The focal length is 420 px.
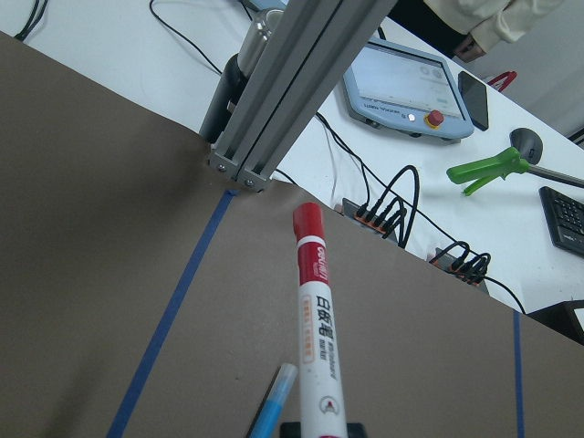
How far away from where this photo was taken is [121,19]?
25.12 inches

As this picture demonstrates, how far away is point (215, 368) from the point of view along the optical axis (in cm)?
35.0

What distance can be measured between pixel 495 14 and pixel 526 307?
2.439ft

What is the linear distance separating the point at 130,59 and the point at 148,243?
356 millimetres

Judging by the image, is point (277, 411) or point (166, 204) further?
point (166, 204)

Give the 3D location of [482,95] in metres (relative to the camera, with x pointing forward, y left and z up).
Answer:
(0.977, -0.440, 0.290)

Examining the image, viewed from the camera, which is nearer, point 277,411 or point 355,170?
point 277,411

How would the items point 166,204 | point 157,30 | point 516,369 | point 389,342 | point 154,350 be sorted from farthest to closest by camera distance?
point 157,30, point 516,369, point 389,342, point 166,204, point 154,350

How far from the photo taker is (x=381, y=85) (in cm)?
79.3

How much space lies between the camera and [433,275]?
1.659 ft

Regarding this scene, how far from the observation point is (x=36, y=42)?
1.820ft

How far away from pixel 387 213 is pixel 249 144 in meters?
0.290

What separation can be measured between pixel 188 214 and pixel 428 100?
0.608m

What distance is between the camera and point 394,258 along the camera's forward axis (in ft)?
1.617

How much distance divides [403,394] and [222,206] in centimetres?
25.7

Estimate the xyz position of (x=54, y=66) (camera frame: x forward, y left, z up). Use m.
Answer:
(0.426, 0.240, 0.156)

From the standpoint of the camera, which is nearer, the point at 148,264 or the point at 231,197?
the point at 148,264

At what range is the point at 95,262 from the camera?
0.351 m

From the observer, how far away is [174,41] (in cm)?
66.2

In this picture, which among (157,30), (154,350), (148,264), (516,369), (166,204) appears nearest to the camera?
(154,350)

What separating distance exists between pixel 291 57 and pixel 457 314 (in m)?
0.346

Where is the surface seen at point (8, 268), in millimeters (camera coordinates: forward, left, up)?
(322, 216, -37)

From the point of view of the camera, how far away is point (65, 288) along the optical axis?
1.089 ft
